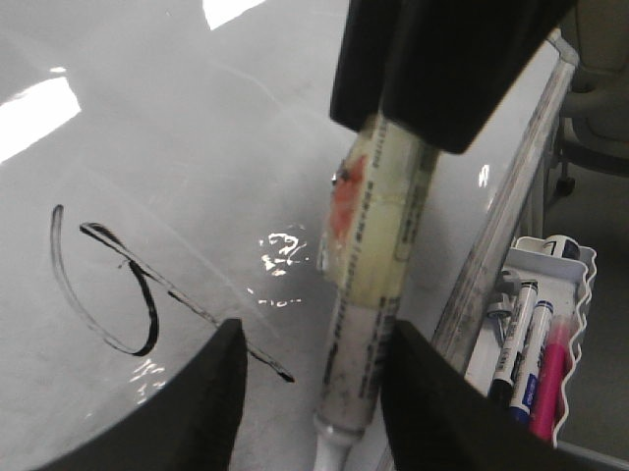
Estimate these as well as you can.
Can you tell how far pixel (187, 393) is from the camera, in mm? Digits only. Answer: 78
Can you tell how far pixel (218, 183) is from the camera, in mm? Digits only. Answer: 217
Can you tell how far pixel (234, 415) is from the camera, in mm? Digits only. Answer: 101
Can you tell how far pixel (410, 66) is from the camera, in mm? Digits only. Answer: 96
Can you tell how far pixel (405, 40) is from the camera, in mm? Digits only. Answer: 95
